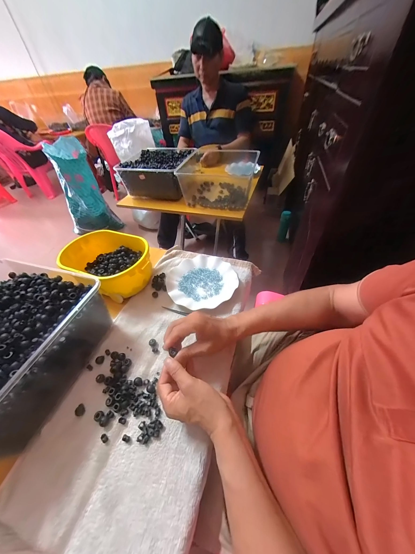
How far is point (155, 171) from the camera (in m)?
0.898
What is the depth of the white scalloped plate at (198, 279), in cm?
54.9
